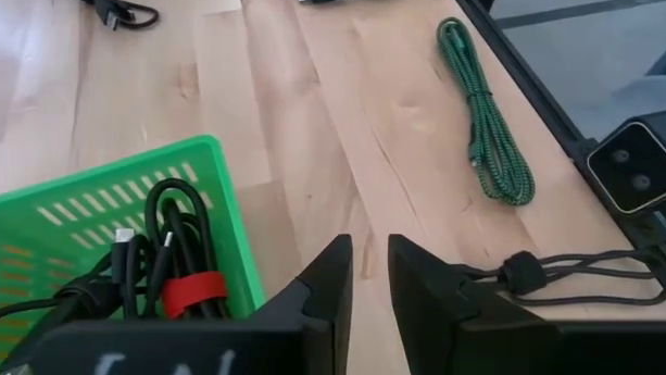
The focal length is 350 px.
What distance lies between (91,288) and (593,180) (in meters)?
0.284

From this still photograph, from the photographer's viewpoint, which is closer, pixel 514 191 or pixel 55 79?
pixel 514 191

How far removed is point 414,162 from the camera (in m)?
0.240

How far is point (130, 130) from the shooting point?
0.841 ft

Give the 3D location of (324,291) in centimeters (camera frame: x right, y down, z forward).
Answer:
(-0.2, 2.0, 6.8)

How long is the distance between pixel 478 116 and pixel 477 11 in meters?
0.135

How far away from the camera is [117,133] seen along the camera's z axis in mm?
255

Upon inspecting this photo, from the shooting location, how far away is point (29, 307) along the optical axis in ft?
0.470

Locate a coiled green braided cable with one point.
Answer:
(489,129)

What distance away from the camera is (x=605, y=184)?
0.702ft

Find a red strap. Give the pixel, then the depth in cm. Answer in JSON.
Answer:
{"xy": [195, 292], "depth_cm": 16.4}

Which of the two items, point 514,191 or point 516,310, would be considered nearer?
point 516,310

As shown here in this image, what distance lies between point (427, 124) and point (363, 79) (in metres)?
0.064

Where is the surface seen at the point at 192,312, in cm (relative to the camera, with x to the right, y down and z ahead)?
(-6.5, 5.8, 16.4)

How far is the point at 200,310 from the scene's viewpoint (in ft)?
0.545

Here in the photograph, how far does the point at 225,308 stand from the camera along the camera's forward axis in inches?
6.72

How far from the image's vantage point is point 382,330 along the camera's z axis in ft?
0.615

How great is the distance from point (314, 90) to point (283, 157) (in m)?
0.065

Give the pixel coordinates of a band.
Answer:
(524, 273)

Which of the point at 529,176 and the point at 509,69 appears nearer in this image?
the point at 529,176
